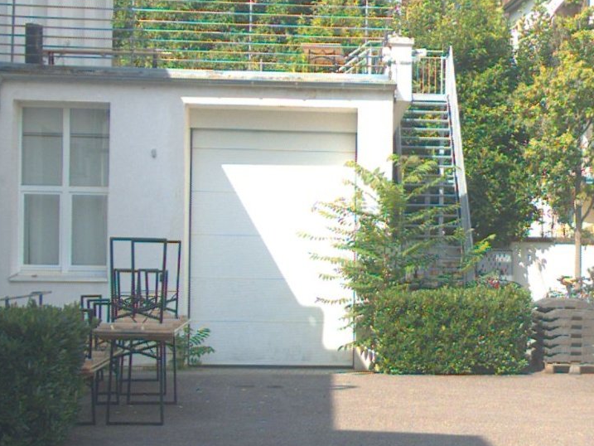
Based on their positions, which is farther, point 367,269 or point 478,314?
point 367,269

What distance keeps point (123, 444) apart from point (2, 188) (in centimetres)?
958

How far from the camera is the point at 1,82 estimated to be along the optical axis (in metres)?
19.4

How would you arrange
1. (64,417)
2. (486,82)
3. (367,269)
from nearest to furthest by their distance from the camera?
(64,417)
(367,269)
(486,82)

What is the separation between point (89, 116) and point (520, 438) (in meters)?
10.8

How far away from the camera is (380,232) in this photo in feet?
59.7

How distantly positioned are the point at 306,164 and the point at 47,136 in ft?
12.3

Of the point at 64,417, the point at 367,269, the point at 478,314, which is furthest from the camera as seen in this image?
the point at 367,269

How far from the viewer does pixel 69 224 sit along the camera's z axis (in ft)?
65.5

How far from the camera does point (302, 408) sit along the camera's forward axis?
1335 centimetres

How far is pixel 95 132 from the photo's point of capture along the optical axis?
20.3 m

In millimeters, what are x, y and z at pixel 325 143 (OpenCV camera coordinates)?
(434, -1141, 20207)

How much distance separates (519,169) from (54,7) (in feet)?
36.5

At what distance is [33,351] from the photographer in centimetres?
957

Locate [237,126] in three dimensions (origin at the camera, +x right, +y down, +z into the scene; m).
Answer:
(-0.85, -1.35, 20.15)

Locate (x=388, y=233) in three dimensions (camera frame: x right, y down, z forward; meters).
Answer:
(1.28, 0.13, 18.98)

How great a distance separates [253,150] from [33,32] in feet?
11.4

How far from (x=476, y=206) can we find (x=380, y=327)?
1264cm

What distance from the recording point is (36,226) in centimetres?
2034

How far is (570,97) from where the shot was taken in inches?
980

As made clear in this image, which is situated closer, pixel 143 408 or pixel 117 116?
pixel 143 408

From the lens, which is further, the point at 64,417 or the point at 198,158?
the point at 198,158

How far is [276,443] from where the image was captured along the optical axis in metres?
10.7
